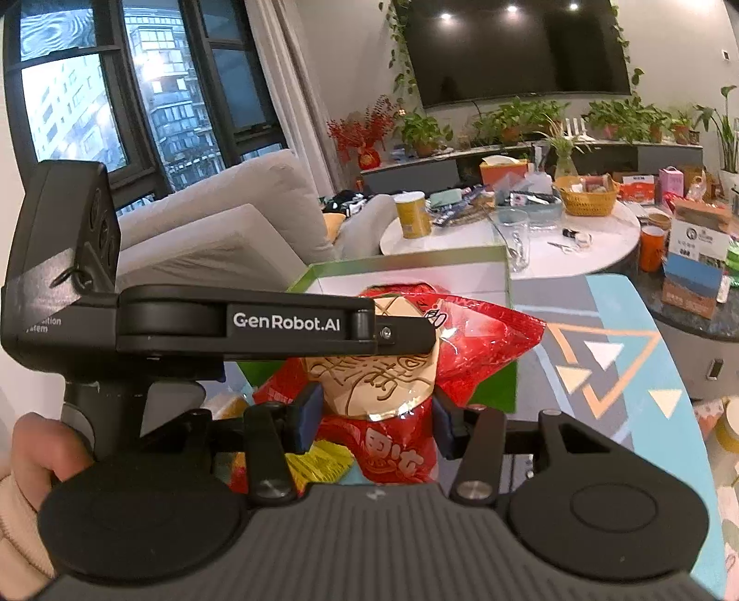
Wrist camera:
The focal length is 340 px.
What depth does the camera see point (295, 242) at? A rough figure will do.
Approximately 0.65 m
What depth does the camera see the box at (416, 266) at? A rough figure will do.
Approximately 0.44 m
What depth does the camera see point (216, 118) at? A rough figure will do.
Approximately 1.59 m
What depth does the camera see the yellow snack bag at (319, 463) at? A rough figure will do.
Approximately 0.25 m
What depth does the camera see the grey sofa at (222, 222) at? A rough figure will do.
Approximately 0.53 m
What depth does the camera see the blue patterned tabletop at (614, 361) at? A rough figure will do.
Approximately 0.27 m
